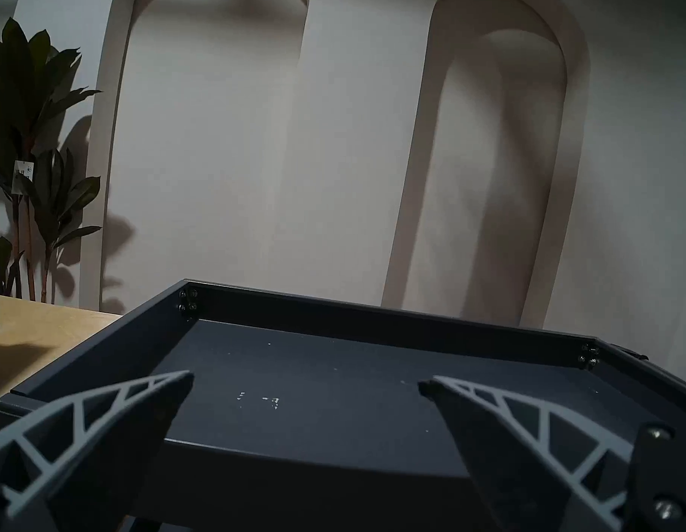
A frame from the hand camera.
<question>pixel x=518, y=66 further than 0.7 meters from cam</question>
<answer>yes</answer>
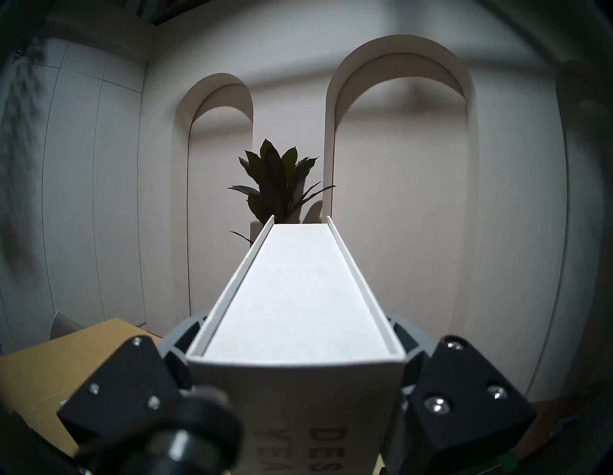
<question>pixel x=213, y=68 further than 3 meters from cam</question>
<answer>no</answer>
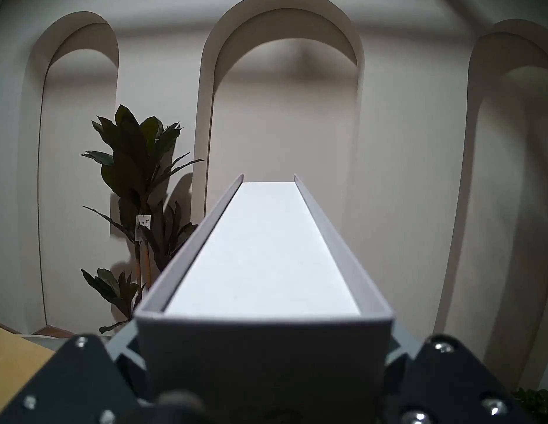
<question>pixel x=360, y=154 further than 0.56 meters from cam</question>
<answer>yes</answer>
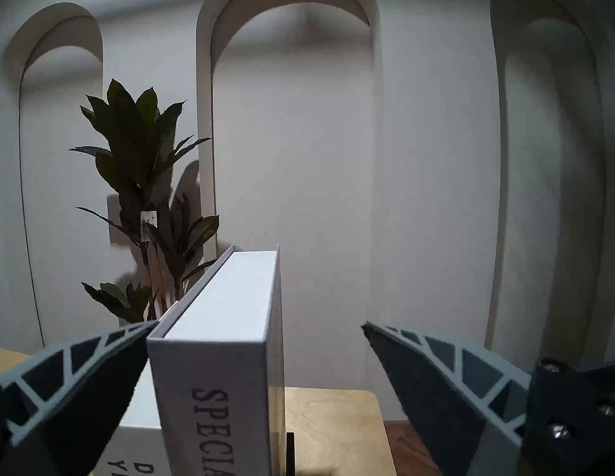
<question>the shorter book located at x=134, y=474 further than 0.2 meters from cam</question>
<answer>no</answer>
